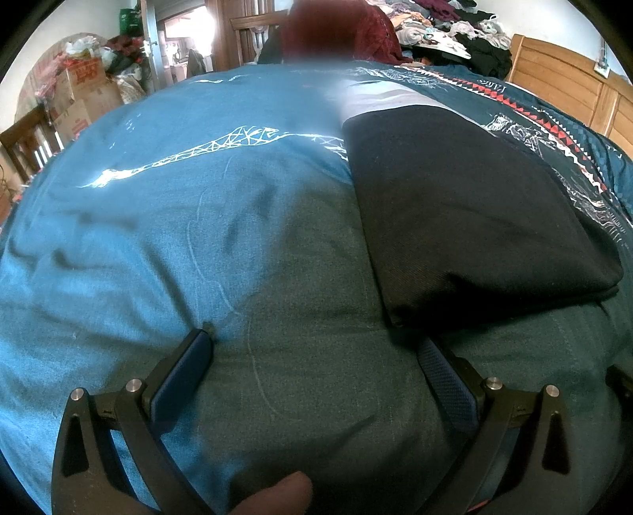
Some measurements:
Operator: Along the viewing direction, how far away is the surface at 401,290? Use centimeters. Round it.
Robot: 10 cm
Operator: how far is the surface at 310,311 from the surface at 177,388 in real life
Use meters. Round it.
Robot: 0.07 m
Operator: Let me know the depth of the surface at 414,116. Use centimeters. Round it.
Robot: 18 cm
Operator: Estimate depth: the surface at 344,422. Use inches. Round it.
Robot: 3 in
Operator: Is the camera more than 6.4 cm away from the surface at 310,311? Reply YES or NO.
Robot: YES
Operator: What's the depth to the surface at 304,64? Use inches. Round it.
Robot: 29 in
